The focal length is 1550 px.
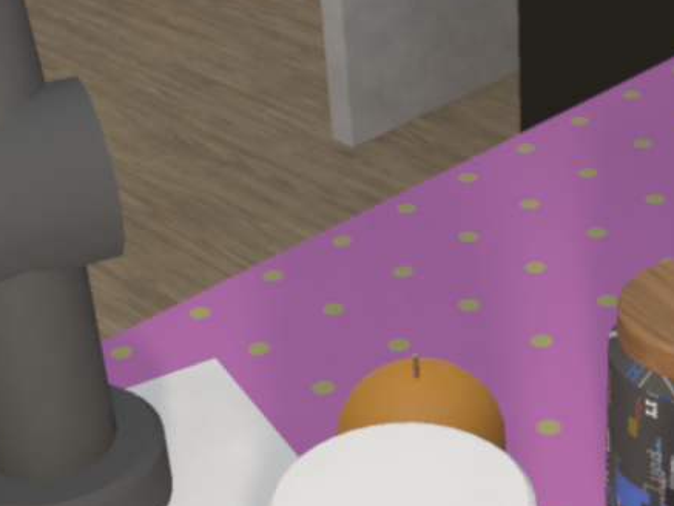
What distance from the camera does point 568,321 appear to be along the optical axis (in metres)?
0.755

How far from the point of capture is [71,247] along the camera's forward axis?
0.570 m

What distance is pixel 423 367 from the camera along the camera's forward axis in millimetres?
618

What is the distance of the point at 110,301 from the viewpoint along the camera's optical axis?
7.253 ft

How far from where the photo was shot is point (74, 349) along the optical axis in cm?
60.1

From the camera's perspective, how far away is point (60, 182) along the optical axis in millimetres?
556

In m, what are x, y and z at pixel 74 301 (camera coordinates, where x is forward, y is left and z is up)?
(0.595, 0.101, -0.019)

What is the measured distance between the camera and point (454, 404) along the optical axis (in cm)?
60.3

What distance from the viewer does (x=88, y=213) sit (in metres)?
0.563

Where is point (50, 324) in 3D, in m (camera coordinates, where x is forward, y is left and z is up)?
(0.589, 0.109, -0.027)

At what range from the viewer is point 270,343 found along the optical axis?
75.9 centimetres
